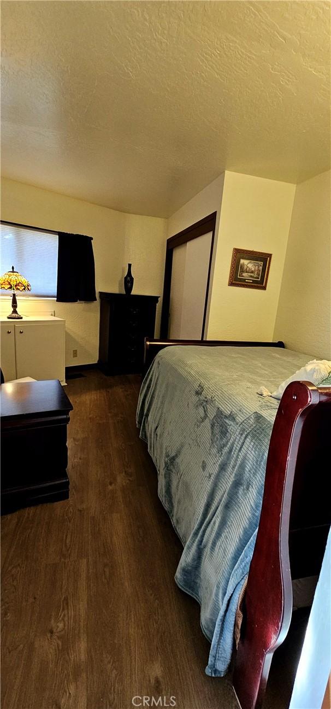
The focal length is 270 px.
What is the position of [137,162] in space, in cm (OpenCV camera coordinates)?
(-23, -162, 232)

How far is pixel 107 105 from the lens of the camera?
166 centimetres

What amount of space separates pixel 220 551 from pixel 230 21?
197 centimetres

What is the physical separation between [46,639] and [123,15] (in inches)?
91.5

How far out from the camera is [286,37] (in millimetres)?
1154

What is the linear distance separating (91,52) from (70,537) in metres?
2.28

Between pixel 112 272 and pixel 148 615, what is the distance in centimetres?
368

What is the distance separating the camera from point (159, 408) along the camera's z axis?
172 cm

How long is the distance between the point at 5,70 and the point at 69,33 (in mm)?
493

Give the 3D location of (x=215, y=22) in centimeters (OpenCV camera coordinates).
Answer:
(20, -134, 111)

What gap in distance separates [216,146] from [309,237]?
42.3 inches

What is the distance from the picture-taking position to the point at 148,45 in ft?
4.04

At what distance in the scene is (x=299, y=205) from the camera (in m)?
2.50

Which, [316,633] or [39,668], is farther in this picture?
[39,668]

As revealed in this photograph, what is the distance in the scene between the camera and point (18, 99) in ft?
5.48

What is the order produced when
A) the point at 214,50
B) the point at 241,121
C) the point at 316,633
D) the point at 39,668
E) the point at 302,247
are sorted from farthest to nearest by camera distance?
the point at 302,247 → the point at 241,121 → the point at 214,50 → the point at 39,668 → the point at 316,633

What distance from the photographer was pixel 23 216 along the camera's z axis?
3.13 metres

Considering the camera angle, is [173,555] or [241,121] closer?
[173,555]

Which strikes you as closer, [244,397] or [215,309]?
[244,397]

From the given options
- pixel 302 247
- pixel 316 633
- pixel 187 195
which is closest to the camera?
pixel 316 633

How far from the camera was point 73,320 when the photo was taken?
372 centimetres

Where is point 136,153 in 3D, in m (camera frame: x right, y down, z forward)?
(-0.23, -1.59, 2.18)

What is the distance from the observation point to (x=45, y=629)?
3.05 ft
